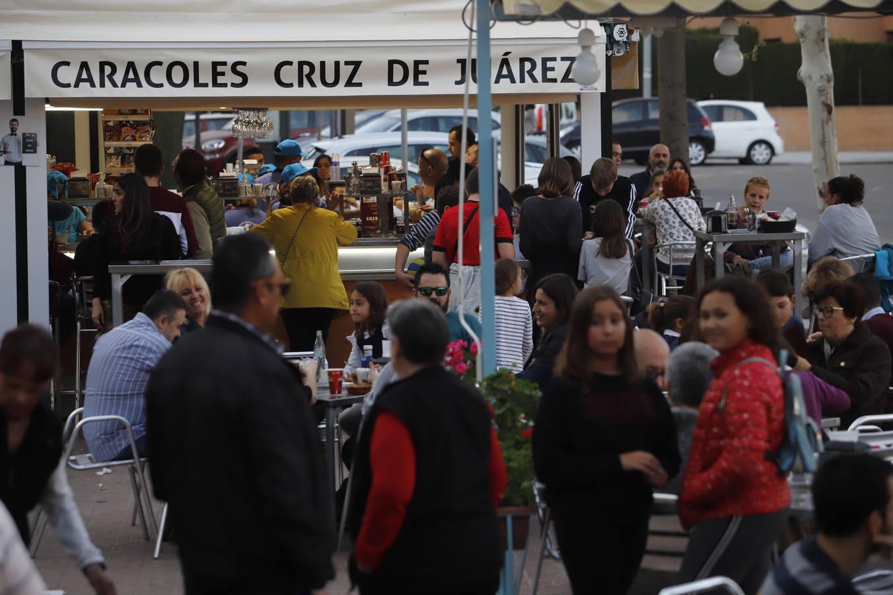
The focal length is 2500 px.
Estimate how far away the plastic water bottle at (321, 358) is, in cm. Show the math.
Edges: (317, 330), (324, 387)
Actual span ≈ 30.5 cm
Span in the image = √((324 − 317)² + (387 − 330)²) = 57 px
Depth = focal length × actual span ÷ span in the image = 2500 × 30.5 ÷ 57 = 1337.7 cm
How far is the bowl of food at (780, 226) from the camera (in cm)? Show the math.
Edges: (759, 225), (796, 225)
Actual span ≈ 27.1 cm
Span in the image = 796 − 759 = 37 px
Depth = focal length × actual span ÷ span in the image = 2500 × 27.1 ÷ 37 = 1831.1 cm
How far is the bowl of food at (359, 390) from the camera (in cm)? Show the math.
Edges: (345, 389), (371, 389)
Actual span ≈ 13.2 cm
Span in the image = 371 − 345 = 26 px
Depth = focal length × actual span ÷ span in the image = 2500 × 13.2 ÷ 26 = 1269.2 cm
